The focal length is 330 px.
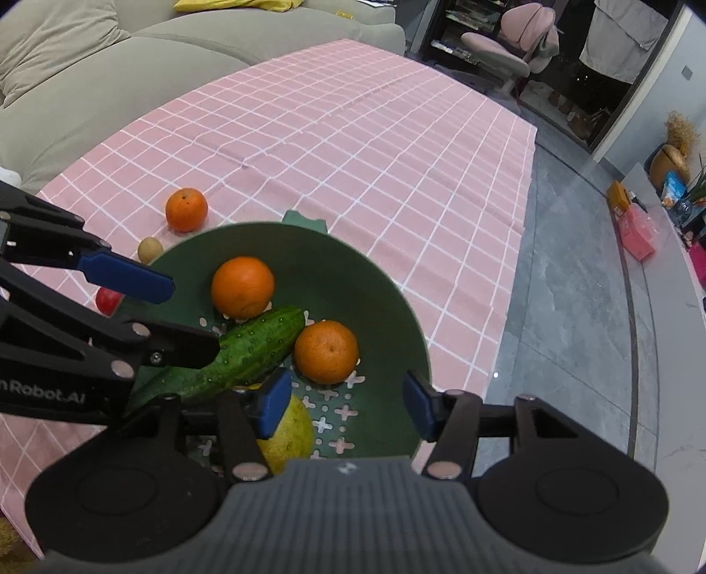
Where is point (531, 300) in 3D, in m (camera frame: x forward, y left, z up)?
(0.927, -0.566, -0.010)

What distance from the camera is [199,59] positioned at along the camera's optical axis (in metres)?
0.54

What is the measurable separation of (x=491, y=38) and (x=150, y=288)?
266.8cm

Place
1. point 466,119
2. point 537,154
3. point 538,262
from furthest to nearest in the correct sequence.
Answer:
point 537,154 > point 538,262 > point 466,119

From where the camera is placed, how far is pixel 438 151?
0.47m

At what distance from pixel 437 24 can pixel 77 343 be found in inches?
111.03

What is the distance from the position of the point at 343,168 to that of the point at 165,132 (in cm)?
26.0

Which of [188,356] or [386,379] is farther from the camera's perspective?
[386,379]

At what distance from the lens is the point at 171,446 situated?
2.36 inches

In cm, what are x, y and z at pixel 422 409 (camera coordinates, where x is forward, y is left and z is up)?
(10.6, -2.4, -3.8)

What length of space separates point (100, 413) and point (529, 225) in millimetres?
1353

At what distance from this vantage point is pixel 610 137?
5.761 feet

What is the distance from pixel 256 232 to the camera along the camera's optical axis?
0.716 ft

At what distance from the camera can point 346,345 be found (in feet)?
0.76

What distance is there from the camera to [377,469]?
2.11 inches

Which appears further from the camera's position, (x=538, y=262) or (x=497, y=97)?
(x=497, y=97)

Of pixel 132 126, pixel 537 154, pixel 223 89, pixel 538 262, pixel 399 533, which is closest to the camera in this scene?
pixel 399 533

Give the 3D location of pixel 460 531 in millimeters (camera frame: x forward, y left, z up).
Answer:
(37, -16, -34)

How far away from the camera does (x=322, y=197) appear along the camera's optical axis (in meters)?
0.36

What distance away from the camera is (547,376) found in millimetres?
794

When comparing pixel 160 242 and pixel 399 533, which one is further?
pixel 160 242

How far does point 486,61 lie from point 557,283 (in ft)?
4.72

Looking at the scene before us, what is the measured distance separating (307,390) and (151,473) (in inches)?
7.82
